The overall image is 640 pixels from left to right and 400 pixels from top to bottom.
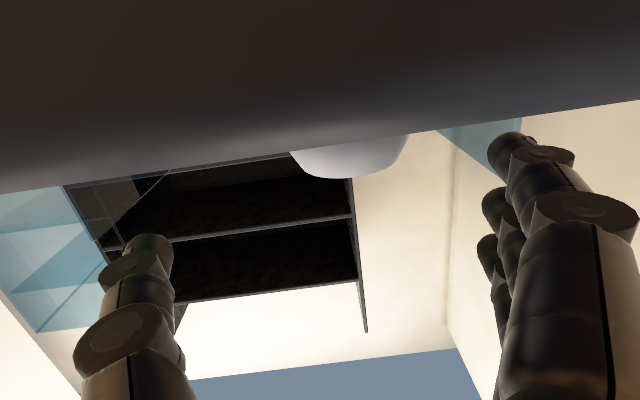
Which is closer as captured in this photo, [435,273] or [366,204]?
[366,204]

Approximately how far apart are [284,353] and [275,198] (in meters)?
1.411

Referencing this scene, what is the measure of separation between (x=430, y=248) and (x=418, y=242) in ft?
0.281

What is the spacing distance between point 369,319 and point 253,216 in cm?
128.2

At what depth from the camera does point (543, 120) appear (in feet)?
2.916

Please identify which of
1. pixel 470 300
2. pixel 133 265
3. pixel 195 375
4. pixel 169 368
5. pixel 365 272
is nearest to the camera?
pixel 169 368

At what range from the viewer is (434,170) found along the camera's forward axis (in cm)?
155.8

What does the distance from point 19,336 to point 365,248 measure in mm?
1873

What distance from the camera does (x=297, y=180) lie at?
1.332m

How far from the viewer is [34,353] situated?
1.704 metres

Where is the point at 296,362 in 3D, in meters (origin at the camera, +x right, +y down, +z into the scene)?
(-0.164, 1.131, 2.194)

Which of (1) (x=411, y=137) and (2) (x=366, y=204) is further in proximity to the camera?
(2) (x=366, y=204)

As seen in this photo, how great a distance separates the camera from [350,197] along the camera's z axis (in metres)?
1.007

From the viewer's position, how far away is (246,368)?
2208 mm

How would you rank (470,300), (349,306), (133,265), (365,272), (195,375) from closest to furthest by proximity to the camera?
(133,265), (470,300), (365,272), (349,306), (195,375)

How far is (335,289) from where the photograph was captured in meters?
1.896

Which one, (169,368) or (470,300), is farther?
(470,300)

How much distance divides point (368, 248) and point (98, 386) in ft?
5.706

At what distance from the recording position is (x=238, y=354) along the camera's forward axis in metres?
2.139

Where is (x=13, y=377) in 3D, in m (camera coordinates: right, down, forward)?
(-1.539, 0.891, 1.584)

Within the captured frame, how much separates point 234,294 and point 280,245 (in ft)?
1.032

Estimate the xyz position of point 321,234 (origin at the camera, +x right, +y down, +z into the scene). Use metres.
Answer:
(0.007, 0.159, 1.450)

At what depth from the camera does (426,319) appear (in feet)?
6.682
